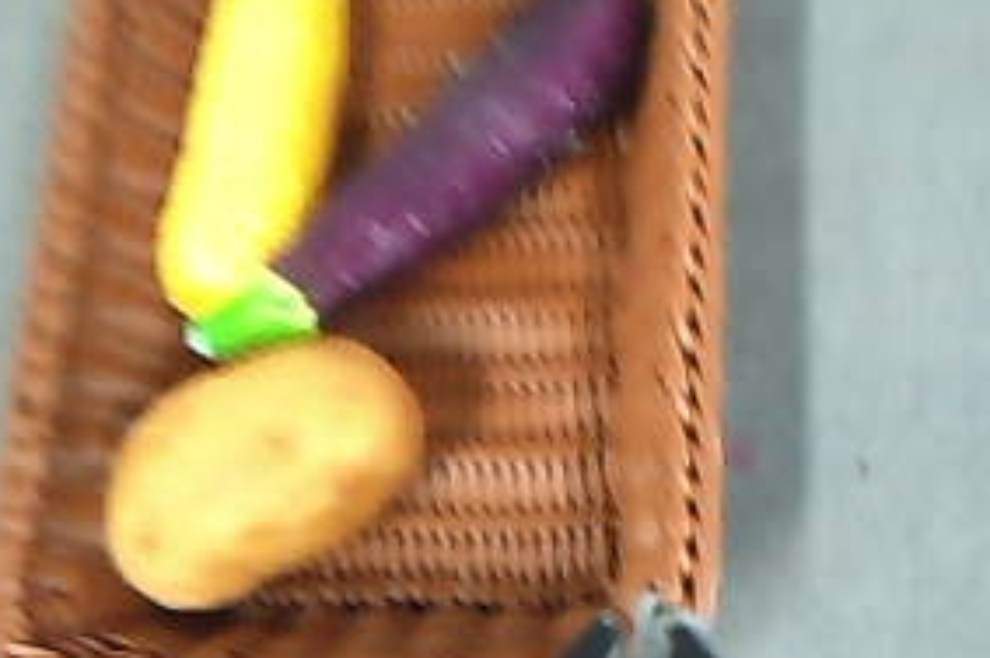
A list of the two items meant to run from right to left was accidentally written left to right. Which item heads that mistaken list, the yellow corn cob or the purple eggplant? the yellow corn cob
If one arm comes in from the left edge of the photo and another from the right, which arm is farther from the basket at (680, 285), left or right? left
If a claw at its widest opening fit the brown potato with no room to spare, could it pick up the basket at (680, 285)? no
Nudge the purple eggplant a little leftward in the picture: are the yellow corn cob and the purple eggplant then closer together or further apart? closer together
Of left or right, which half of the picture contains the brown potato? left
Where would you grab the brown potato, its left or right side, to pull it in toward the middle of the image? right
